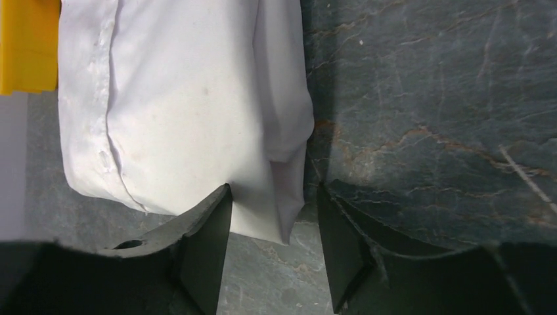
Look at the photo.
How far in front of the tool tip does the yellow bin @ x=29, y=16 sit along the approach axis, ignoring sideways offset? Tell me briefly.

Still 29.4 cm.

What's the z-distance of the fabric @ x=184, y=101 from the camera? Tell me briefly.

About 14.2 cm from the camera.

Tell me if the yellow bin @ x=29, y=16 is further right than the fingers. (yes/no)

no

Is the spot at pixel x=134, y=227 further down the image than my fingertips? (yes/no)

Yes.

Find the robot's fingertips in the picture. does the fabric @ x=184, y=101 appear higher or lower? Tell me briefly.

The fabric @ x=184, y=101 is higher in the picture.

